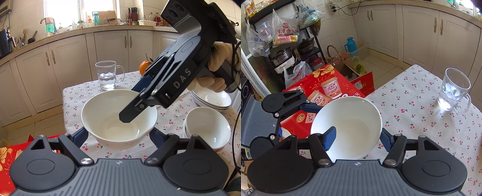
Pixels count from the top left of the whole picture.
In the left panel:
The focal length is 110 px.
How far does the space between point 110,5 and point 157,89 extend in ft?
6.253

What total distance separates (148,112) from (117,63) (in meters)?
1.163

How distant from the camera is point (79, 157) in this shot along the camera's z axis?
6.1 centimetres

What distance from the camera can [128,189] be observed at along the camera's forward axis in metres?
0.037

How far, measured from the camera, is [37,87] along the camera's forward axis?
930 mm

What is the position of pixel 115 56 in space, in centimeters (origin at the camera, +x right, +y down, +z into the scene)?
(-4.5, -49.5, 118.5)

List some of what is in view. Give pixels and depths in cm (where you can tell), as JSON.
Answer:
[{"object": "white bowl", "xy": [105, 108], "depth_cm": 18.9}, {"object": "orange", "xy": [143, 67]}, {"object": "cherry-print tablecloth", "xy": [72, 96], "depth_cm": 41.1}]

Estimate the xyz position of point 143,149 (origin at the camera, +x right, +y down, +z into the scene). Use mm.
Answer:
(51, 104, 220)

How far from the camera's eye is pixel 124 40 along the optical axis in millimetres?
1126

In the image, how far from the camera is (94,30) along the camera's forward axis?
0.902 metres

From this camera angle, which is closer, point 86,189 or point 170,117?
point 86,189

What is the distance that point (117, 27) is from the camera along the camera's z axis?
973 mm

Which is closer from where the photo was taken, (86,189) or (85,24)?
(86,189)

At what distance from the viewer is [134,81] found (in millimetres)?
492

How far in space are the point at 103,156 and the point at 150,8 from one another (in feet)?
6.128

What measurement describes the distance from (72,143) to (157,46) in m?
1.469

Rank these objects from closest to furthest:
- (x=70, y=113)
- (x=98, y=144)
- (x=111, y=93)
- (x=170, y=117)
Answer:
(x=111, y=93), (x=98, y=144), (x=170, y=117), (x=70, y=113)

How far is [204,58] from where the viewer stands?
7.0 centimetres
